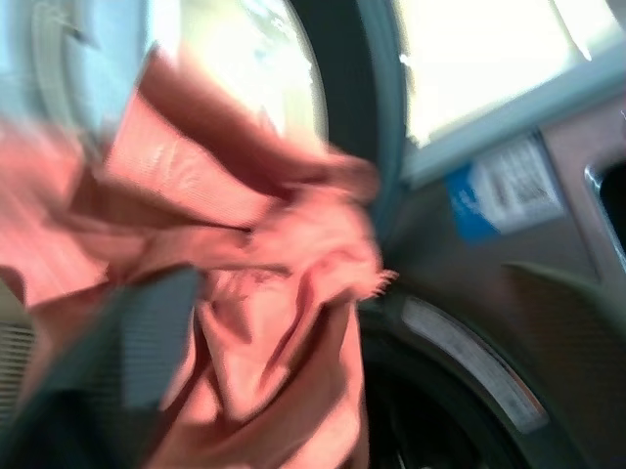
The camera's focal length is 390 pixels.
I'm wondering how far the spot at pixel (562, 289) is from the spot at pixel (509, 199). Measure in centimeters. 21 centimeters.
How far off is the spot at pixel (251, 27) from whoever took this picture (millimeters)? 240 millimeters.
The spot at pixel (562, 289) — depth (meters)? 0.09 meters.
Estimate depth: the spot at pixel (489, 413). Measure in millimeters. 263 millimeters.
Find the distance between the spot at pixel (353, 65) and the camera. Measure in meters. 0.23 meters.
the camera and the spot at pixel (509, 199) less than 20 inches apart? Yes.
